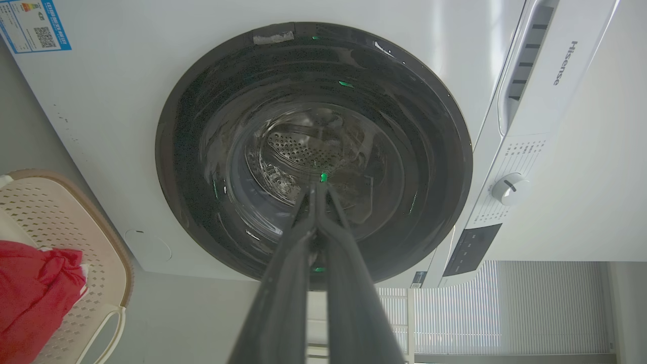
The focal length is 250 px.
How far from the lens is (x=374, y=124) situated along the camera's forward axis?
1.176 feet

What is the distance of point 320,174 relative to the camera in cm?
47.8

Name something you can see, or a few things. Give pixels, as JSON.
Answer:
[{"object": "basket", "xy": [76, 237]}]
